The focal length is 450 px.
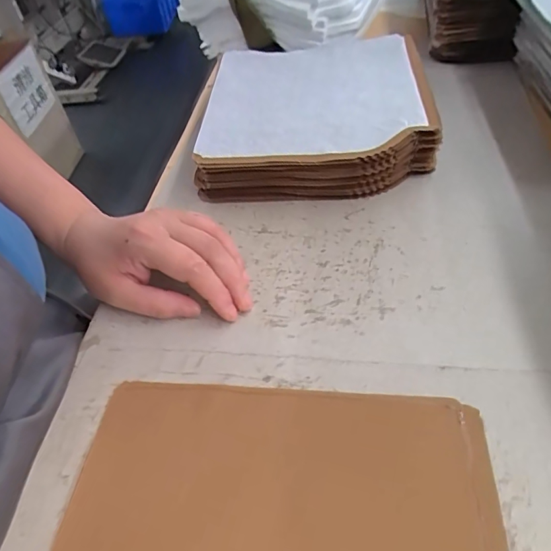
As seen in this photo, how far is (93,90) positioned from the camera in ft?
7.045

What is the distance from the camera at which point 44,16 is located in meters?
2.197

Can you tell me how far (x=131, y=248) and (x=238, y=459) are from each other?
0.507 feet

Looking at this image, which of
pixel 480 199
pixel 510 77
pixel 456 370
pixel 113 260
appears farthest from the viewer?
pixel 510 77

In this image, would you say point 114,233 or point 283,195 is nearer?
point 114,233

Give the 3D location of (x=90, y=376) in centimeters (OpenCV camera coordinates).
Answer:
(-12.2, 6.6, 30.0)

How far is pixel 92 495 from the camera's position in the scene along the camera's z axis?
0.246 meters

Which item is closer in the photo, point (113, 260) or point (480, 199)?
point (113, 260)

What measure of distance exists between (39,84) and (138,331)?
1663 mm

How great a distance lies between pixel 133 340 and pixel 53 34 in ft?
7.941

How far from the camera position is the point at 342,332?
31.1 cm

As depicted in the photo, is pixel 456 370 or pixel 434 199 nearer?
pixel 456 370

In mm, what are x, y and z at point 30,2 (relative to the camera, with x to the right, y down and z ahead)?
(-1214, -1355, 2253)

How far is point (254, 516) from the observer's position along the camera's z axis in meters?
0.231

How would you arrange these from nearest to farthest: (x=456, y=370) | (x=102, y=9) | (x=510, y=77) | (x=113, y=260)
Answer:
(x=456, y=370), (x=113, y=260), (x=510, y=77), (x=102, y=9)

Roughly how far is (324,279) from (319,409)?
108 mm

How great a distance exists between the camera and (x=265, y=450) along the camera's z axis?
0.839 ft

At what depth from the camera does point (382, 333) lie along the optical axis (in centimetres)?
30.8

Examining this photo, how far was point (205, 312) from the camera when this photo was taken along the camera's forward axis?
1.082ft

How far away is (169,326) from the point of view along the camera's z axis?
0.326 metres

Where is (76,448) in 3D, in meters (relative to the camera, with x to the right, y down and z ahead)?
(-0.118, 0.102, 0.269)

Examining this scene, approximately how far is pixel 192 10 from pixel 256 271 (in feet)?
1.420

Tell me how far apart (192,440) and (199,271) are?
108 millimetres
